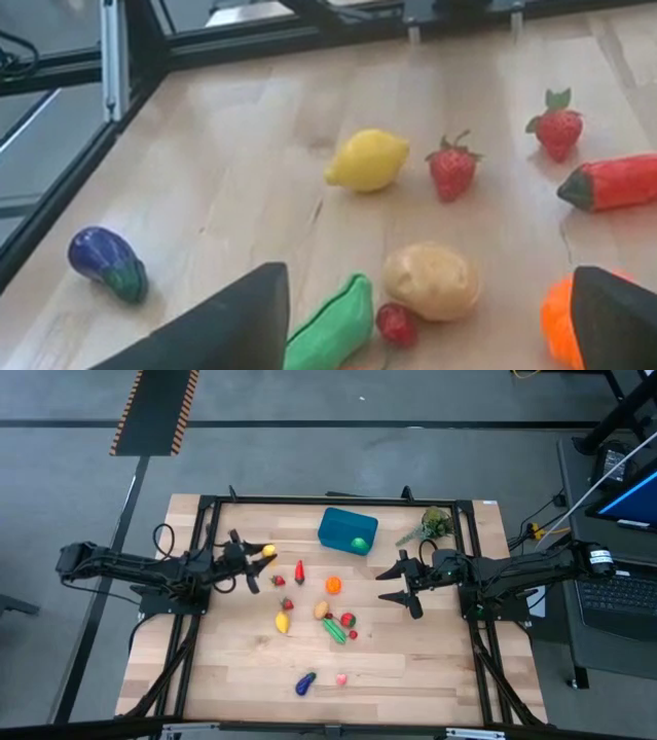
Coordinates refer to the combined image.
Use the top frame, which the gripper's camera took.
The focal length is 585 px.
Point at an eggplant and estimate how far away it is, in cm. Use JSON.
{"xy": [109, 260], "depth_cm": 38.3}
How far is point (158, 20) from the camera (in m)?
0.665
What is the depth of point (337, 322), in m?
0.305
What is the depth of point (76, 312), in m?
0.390
